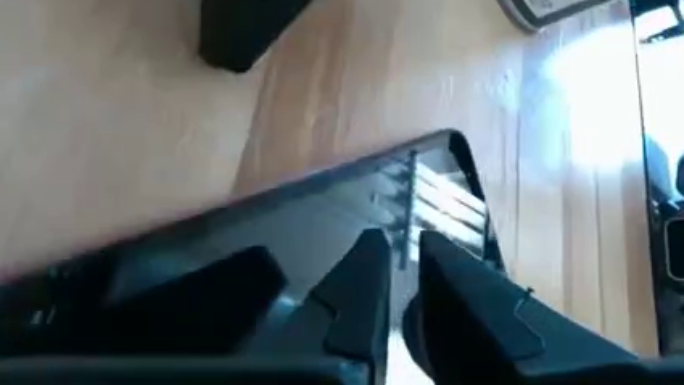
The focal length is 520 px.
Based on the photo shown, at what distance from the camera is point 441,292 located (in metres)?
0.083

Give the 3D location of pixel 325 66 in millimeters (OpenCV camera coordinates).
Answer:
(-4, -30, 122)

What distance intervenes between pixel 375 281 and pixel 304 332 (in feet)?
0.060

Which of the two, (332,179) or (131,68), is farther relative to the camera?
(332,179)

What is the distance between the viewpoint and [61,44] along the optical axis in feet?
0.249

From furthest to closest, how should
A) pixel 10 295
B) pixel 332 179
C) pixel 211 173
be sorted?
1. pixel 332 179
2. pixel 211 173
3. pixel 10 295

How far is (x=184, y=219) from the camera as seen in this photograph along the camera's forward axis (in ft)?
0.285

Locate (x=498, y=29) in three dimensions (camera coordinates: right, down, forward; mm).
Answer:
(66, -68, 213)

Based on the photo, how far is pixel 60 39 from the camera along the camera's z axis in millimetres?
76

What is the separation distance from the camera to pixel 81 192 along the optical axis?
7.5cm

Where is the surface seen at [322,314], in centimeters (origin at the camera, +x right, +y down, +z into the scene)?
(-0.2, 1.6, 7.0)

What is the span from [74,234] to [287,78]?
53mm

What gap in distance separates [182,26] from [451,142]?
0.302 feet

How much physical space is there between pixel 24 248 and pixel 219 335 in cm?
3.3

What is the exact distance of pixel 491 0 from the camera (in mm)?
212

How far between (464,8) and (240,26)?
12.2 centimetres

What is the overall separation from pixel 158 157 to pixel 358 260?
3.7 cm

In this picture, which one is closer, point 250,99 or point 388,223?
point 250,99

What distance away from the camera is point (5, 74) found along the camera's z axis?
70 millimetres

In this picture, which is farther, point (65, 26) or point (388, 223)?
point (388, 223)

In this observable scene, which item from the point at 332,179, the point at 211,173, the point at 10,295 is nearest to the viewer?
the point at 10,295

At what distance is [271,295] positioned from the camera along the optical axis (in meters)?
0.096

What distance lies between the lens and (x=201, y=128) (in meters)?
0.091
